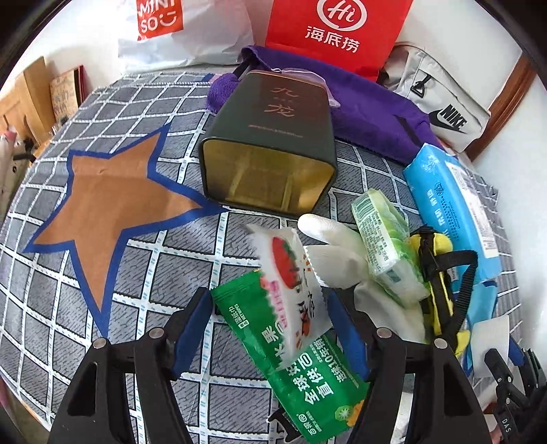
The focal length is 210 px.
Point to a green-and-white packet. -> x=386, y=246
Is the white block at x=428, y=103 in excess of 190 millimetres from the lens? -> No white block in view.
